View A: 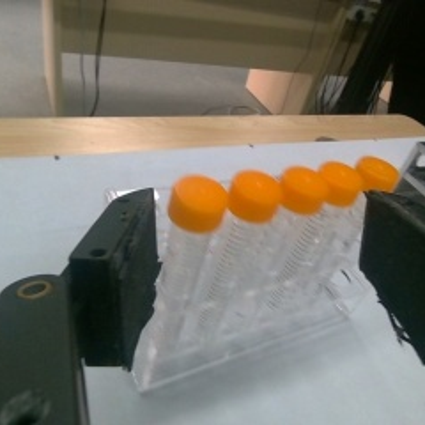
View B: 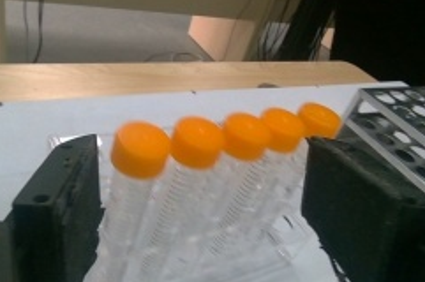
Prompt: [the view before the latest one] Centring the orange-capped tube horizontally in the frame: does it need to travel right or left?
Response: left

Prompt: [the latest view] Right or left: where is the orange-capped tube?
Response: right

